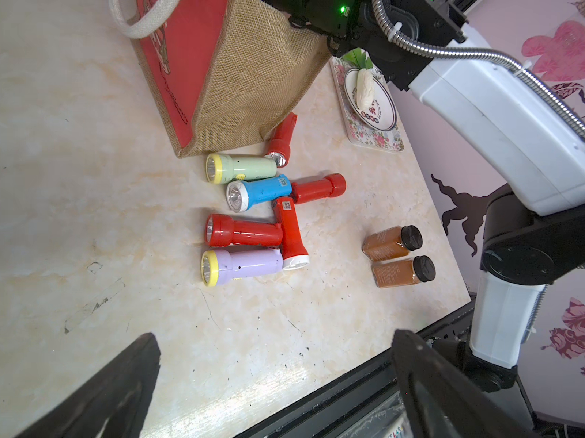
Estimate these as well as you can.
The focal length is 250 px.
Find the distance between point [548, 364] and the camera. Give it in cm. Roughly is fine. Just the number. 67
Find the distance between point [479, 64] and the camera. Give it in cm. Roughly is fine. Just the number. 22
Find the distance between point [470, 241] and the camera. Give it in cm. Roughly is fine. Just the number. 77
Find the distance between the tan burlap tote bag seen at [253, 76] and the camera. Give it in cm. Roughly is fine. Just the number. 30
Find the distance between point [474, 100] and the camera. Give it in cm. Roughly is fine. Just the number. 24
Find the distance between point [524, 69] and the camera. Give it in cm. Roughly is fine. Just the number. 23
